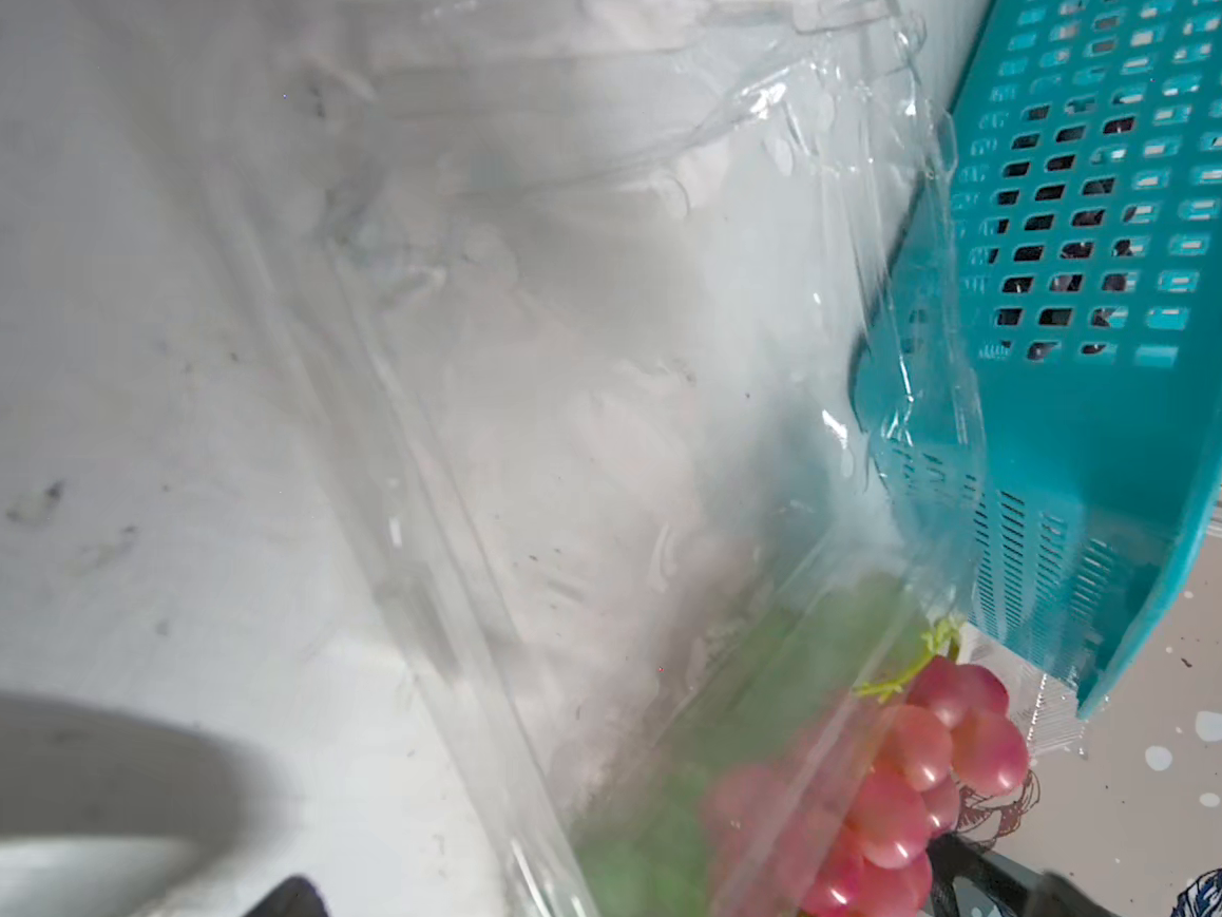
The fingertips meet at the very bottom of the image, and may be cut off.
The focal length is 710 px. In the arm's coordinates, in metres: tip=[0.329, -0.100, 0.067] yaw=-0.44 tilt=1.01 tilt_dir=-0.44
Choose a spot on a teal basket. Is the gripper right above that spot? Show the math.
Teal basket: at (1140, 106)
Where the gripper would land: (411, 744)
Error right in the image ≈ 0.221 m
Error up in the image ≈ 0.091 m
Image right, in the arm's axes = (cos(yaw), sin(yaw)) = (cos(-0.44), sin(-0.44)) = (0.905, -0.426)
Image up, in the arm's axes = (-sin(yaw), cos(yaw)) = (0.426, 0.905)
Move = error right × image right + error up × image up = 0.221 × (0.905, -0.426) + 0.091 × (0.426, 0.905) = (0.239, -0.012) m
Goal = tip + move = (0.329, -0.100) + (0.239, -0.012) = (0.568, -0.112) m
Length of the move = √(0.239² + (-0.012)²) = 0.239 m
Lined up (within 0.02 m)? 0.239 ≥ 0.02, so no
